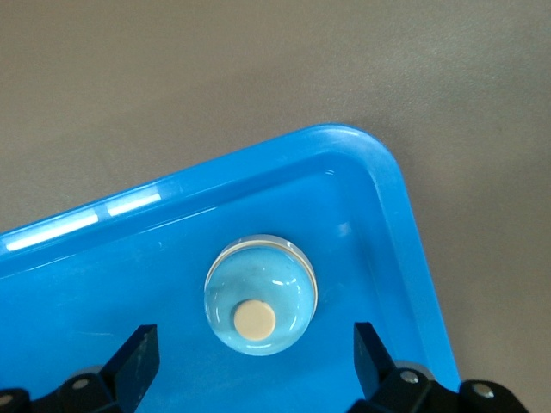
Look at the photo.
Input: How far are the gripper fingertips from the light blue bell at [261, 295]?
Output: Looks like 1.8 centimetres.
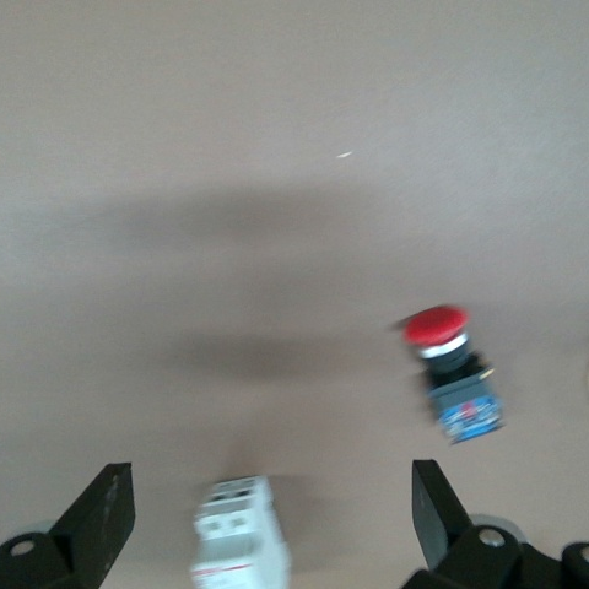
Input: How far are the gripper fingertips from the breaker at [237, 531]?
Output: Looks like 16.8 centimetres.
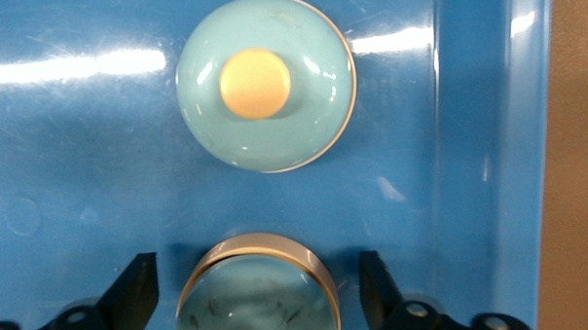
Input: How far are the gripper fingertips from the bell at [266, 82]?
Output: Looks like 9.3 centimetres.
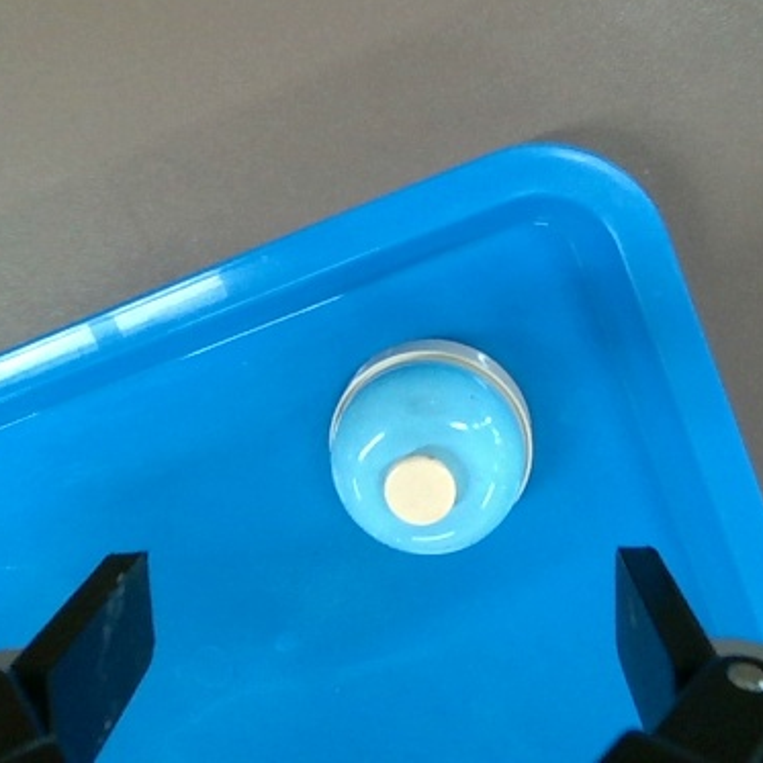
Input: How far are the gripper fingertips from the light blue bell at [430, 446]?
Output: Looks like 6.0 centimetres.
